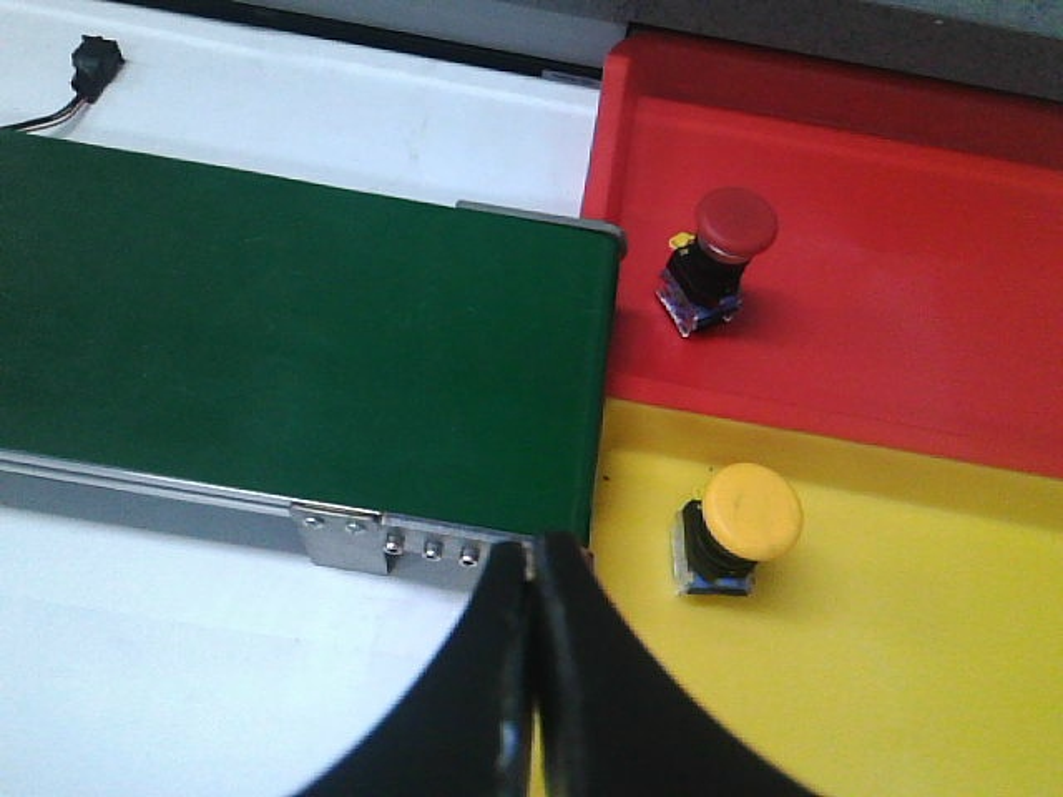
Which direction in the image, down or up, should the red button at 736,216 be moved toward the yellow button at 751,507?
down
Relative to the red tray at 899,324, is the yellow button at 751,507 up or down in the image?
down
Keeping the red button at 736,216 where it is, which way must the red tray at 899,324 be moved to reach it, right or left?
left
the spot where the yellow tray at 887,663 is: what camera-relative move (left/right, up/down, forward/back) gets the red button at 736,216 there? I need it in inches. Positive means right and down and forward.
+2.4, +7.7, -0.7
Does the yellow button at 751,507 have to shift right or left so it's in the horizontal middle of the photo?
left
Looking at this image, is the yellow button at 751,507 narrow enough for a gripper whose fingers open to 1 inch?
No.
Is the 0.71 inches opening of the gripper wide enough for the red button at 736,216?
No.
